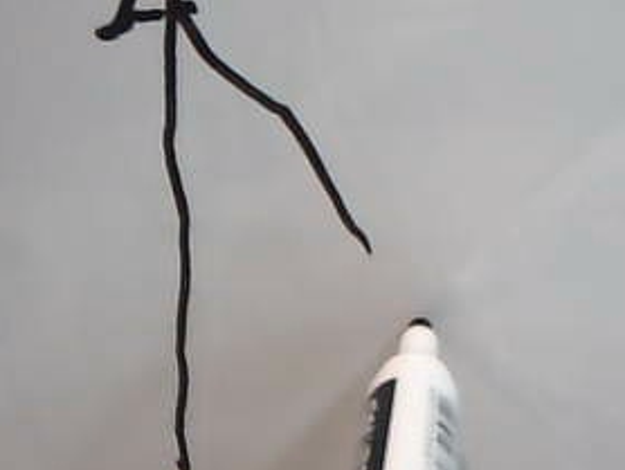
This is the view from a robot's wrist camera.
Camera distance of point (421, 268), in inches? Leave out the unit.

7.3

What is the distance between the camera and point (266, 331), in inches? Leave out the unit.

8.2

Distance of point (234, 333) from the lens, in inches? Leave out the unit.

8.3

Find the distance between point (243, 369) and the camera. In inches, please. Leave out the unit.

8.5

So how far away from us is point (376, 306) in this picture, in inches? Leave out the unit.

7.6

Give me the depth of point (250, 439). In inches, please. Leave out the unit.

8.8

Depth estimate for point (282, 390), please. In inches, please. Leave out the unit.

8.4

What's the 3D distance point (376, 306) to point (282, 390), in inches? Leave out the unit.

1.3

